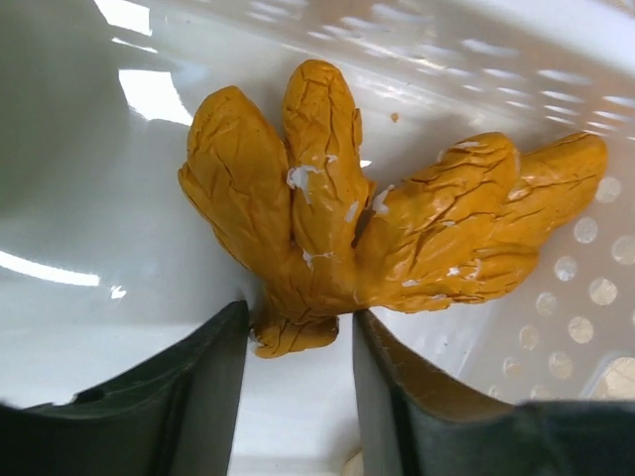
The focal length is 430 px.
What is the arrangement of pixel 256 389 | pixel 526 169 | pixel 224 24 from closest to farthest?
pixel 224 24 < pixel 526 169 < pixel 256 389

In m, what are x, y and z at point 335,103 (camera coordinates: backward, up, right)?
(-0.105, 0.033, 0.005)

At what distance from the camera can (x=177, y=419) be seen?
7.5cm

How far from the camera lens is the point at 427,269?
0.417 feet

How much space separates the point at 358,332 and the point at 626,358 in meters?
0.08

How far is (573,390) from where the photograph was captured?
0.450 ft

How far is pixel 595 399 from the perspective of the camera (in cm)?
13.1

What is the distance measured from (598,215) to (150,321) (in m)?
0.15

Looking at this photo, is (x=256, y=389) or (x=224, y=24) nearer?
(x=224, y=24)

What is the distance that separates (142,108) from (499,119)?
4.22 inches

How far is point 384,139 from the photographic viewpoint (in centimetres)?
13.3

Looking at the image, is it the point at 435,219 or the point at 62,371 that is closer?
the point at 435,219

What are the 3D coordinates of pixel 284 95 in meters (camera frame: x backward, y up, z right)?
(-0.120, 0.040, -0.009)

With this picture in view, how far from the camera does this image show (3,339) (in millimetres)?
133

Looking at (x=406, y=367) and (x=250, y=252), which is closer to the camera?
(x=406, y=367)

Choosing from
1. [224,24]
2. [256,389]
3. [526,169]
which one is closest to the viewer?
[224,24]

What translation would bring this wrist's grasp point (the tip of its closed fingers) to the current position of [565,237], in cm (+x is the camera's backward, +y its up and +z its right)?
(0.0, 2.5, 9.3)

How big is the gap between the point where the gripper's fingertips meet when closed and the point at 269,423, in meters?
0.06

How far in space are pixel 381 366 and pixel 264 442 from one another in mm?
110

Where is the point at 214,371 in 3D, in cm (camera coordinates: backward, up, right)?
(-10.1, -3.2, -2.4)

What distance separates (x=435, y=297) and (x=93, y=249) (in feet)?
0.35

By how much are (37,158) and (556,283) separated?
16.7 centimetres

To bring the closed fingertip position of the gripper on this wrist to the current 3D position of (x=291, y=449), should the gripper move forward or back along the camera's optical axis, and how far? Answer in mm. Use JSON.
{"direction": "forward", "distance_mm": 33}

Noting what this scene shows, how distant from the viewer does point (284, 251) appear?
0.12 m

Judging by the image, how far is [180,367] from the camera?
0.09 meters

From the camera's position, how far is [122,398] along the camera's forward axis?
2.72 inches

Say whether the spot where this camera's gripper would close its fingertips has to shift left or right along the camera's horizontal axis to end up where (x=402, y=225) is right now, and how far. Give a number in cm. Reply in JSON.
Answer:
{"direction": "right", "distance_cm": 3.0}
